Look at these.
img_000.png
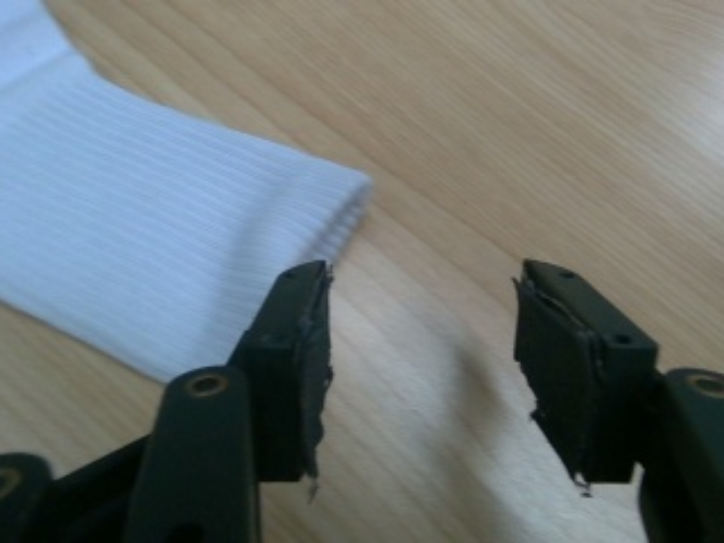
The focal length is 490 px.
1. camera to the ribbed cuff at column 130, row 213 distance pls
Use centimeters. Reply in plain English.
Judging by eye, the ribbed cuff at column 130, row 213 is 13.6 centimeters from the camera.
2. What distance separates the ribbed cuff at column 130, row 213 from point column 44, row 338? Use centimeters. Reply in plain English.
In the real scene, the ribbed cuff at column 130, row 213 and point column 44, row 338 are separated by 3.8 centimeters, point to point.
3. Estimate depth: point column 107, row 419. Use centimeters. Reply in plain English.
Point column 107, row 419 has a depth from the camera of 11.9 centimeters.
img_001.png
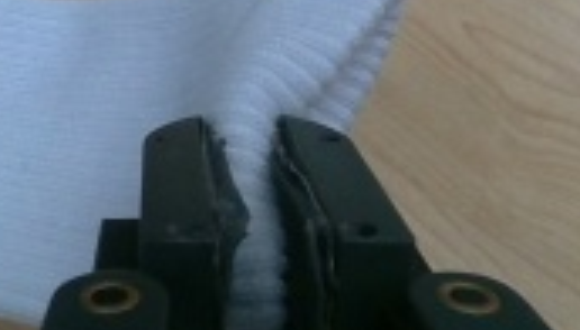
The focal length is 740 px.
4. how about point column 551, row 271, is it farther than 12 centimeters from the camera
yes
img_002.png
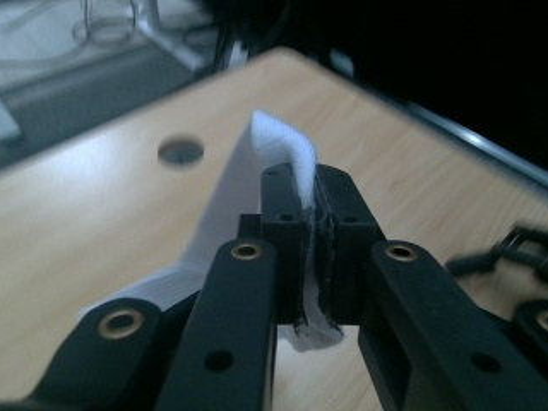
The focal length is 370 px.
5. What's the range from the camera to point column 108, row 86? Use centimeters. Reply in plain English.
Point column 108, row 86 sits 162.5 centimeters from the camera.
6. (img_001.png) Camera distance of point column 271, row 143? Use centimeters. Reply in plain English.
Looking through the camera, point column 271, row 143 is about 10.4 centimeters away.
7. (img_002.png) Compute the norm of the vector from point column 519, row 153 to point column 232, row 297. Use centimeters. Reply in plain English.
The straight-line distance between point column 519, row 153 and point column 232, row 297 is 101.5 centimeters.
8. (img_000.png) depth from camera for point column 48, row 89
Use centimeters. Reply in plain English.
Point column 48, row 89 appears at a camera distance of 15.6 centimeters.
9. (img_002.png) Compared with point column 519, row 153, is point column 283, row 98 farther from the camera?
no
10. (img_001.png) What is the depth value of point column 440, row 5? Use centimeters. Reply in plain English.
The depth at point column 440, row 5 is 20.2 centimeters.
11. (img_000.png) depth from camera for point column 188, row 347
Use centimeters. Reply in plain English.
Along the camera's viewing axis, point column 188, row 347 is 12.1 centimeters out.
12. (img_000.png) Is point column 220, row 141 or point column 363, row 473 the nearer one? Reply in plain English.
For point column 220, row 141 versus point column 363, row 473, closer to the camera is point column 363, row 473.
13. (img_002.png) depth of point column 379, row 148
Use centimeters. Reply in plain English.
The photo places point column 379, row 148 at a depth of 43.3 centimeters.
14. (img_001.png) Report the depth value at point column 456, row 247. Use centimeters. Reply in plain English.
In camera coordinates, point column 456, row 247 has a depth of 17.4 centimeters.
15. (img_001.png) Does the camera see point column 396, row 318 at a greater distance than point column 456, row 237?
no
